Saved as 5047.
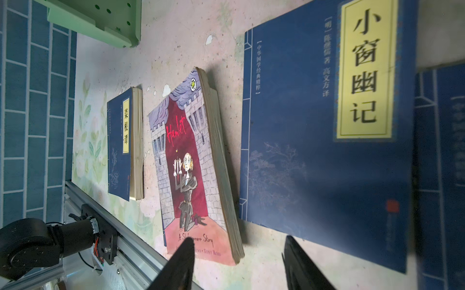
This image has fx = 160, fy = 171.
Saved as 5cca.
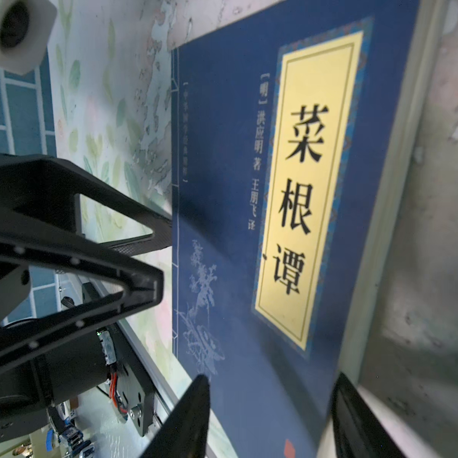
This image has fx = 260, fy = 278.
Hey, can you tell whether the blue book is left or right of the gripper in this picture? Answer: right
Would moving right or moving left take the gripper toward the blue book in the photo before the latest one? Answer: left
